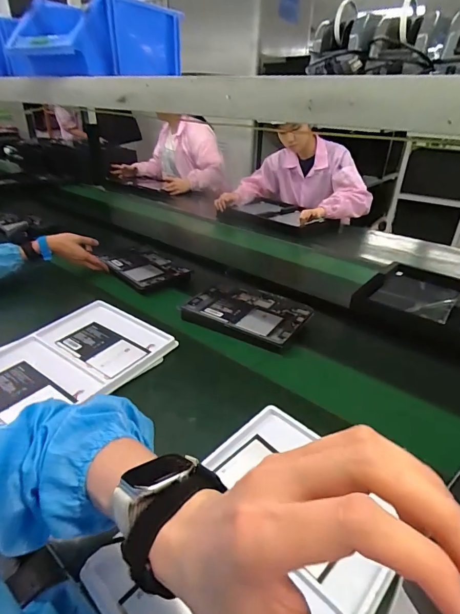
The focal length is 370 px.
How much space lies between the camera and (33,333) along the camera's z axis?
29.04 inches

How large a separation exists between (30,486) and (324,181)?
1.60m

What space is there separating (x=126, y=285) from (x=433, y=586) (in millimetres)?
939

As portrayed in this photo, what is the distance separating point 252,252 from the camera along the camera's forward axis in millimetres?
1254

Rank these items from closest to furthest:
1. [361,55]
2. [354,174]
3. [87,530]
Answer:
[87,530], [361,55], [354,174]

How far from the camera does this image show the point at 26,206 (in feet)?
5.08

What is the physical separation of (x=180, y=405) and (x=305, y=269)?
65.0 centimetres

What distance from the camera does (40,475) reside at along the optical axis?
0.989 feet

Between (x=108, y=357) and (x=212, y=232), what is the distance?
875 mm

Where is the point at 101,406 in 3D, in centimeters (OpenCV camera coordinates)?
(-12.0, 9.2, 34.5)

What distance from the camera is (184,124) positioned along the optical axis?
6.637 feet

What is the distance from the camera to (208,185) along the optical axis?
204.2 centimetres

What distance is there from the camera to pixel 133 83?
626 mm

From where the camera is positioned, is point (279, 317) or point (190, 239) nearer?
point (279, 317)

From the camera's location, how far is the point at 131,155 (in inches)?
93.28

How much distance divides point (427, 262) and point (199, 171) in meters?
1.31

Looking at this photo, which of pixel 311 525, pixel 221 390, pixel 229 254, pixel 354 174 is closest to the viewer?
pixel 311 525

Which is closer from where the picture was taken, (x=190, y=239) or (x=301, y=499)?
(x=301, y=499)

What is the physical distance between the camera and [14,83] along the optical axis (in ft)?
2.91

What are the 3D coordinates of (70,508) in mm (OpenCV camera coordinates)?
(-125, 159, 293)

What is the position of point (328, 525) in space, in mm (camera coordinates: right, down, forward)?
(34, 76, 129)

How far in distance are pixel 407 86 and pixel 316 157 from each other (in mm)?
1331
